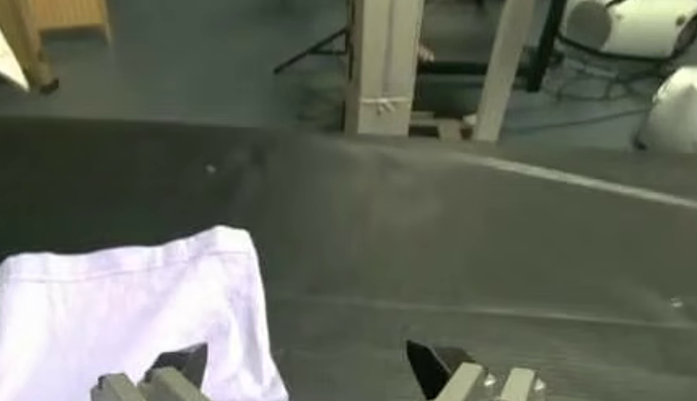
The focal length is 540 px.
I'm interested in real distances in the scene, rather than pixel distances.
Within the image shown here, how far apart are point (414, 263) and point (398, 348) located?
2.37 inches

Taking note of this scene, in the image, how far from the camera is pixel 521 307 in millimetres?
292

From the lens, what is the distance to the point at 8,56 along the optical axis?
3.339 feet

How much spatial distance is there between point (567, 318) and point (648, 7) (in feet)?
8.083

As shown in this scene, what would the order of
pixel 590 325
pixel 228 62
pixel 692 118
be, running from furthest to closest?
pixel 228 62 > pixel 692 118 > pixel 590 325

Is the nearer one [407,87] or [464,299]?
[464,299]

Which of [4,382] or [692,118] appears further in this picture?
[692,118]

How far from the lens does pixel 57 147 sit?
379 millimetres

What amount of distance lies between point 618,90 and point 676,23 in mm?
437

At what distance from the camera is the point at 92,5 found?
7.579 feet

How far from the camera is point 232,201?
345mm

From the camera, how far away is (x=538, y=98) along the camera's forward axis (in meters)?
2.150

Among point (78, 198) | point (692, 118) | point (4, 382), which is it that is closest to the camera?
point (4, 382)

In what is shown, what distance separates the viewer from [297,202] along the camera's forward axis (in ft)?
1.138

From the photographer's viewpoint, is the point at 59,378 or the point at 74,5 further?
the point at 74,5

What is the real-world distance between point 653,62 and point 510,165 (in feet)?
7.965

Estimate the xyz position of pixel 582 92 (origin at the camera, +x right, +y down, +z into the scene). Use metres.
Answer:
(0.894, -0.415, 2.210)

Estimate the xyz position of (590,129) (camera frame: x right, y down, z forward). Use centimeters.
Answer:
(83.8, -24.4, 199.7)

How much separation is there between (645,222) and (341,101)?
179.4 centimetres

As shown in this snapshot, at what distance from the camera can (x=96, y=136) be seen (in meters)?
0.394

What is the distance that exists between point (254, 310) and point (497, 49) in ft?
3.805

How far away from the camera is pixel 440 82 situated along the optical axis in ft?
7.267

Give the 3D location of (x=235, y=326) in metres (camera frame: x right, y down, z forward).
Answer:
(-0.058, 0.064, 0.265)
